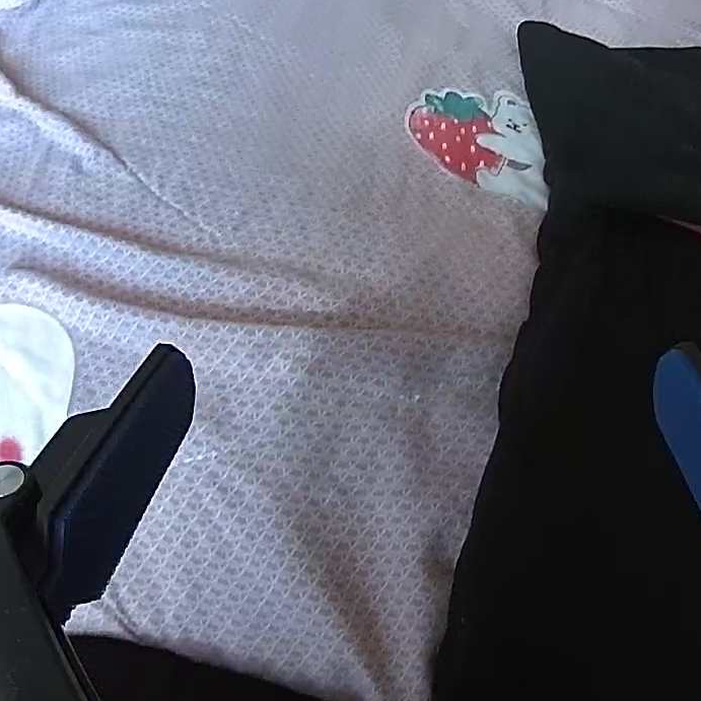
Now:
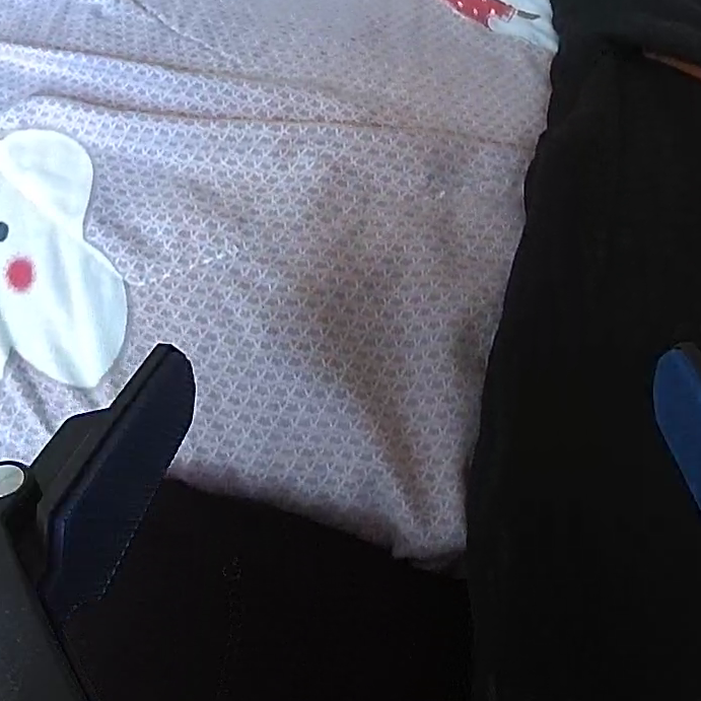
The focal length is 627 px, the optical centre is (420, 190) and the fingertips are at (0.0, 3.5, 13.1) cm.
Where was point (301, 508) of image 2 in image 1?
[281, 681]
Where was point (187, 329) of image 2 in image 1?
[169, 524]
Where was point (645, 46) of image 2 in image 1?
[638, 206]
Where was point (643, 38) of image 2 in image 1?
[636, 199]
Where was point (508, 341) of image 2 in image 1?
[483, 522]
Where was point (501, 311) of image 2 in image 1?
[471, 516]
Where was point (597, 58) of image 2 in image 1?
[585, 228]
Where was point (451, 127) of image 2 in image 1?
[431, 315]
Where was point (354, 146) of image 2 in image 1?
[329, 350]
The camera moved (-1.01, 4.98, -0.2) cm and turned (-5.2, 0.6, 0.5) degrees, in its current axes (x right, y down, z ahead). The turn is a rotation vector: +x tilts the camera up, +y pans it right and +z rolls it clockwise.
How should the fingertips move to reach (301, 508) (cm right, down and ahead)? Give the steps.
Match in image 1: (281, 681)
Lens distortion: too large to triangulate
Estimated depth ~ 16.0 cm
Right of the camera ~ -3.4 cm
Down from the camera ~ 9.1 cm
From the fingertips = (right, down, depth) - fingertips = (-3.4, 9.1, 16.0) - (0.0, 3.5, 13.1) = (-3.4, 5.6, 2.9) cm
Would closing now pinch that exact spot? no
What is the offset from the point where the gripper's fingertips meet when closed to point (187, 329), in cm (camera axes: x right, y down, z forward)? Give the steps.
Match in image 1: (169, 524)
Lens distortion: too large to triangulate
Estimated depth ~ 17.8 cm
Right of the camera ~ -7.1 cm
Down from the camera ~ 4.2 cm
From the fingertips = (right, down, depth) - fingertips = (-7.1, 4.2, 17.8) - (0.0, 3.5, 13.1) = (-7.1, 0.7, 4.7) cm
Would closing now pinch that exact spot? no
